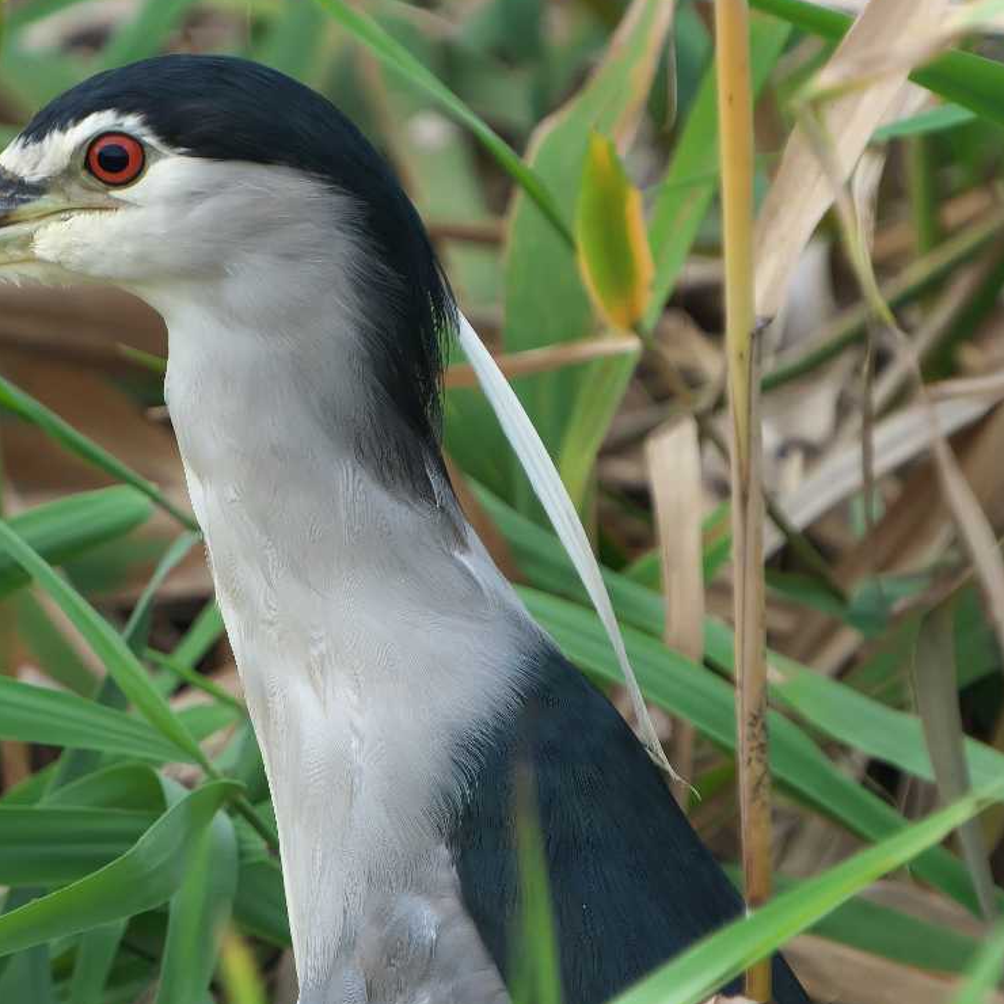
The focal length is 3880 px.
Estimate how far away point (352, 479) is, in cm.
114.9
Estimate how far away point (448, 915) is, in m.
1.110
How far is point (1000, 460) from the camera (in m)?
1.402
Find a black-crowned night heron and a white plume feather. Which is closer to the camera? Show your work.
Black-crowned night heron: pixel (403, 712), depth ≈ 112.9 cm
White plume feather: pixel (558, 510), depth ≈ 99.6 cm
Compare the depths: 99.6 < 112.9
Answer: white plume feather
